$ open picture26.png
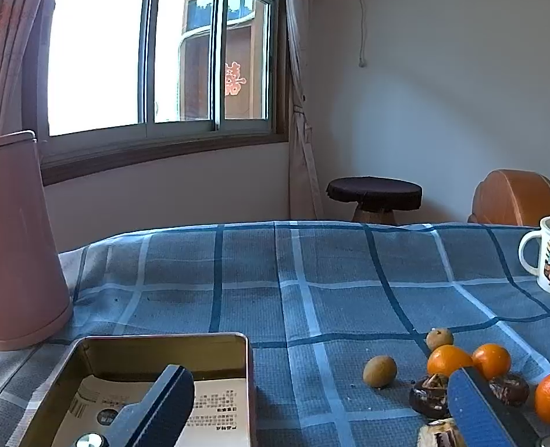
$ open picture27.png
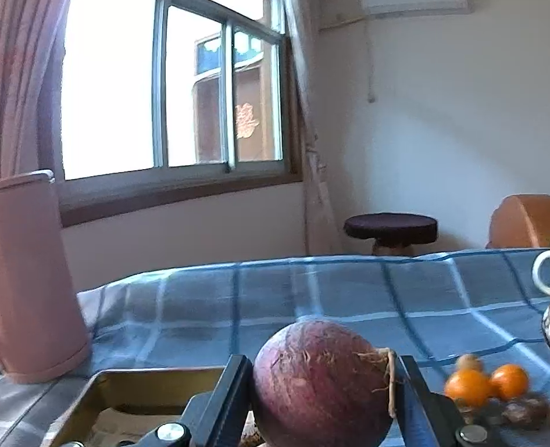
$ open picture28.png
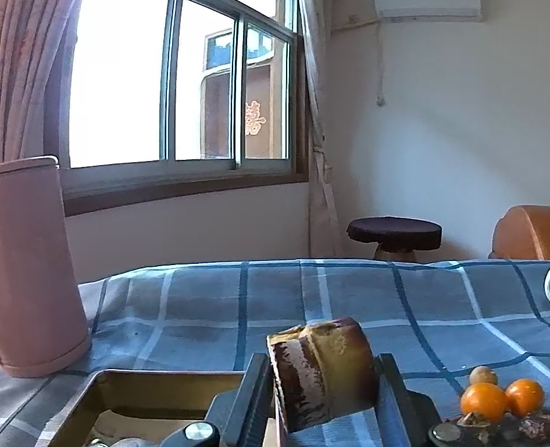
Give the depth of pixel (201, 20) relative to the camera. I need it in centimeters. Its depth is about 164.5 centimetres.
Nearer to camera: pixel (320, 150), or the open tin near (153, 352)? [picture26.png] The open tin near (153, 352) is closer.
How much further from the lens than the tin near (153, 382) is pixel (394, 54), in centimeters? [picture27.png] Pixel (394, 54) is farther by 211.7 centimetres.
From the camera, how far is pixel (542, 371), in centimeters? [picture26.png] I'd say 24.0 centimetres.
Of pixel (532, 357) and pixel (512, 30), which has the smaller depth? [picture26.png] Pixel (532, 357).
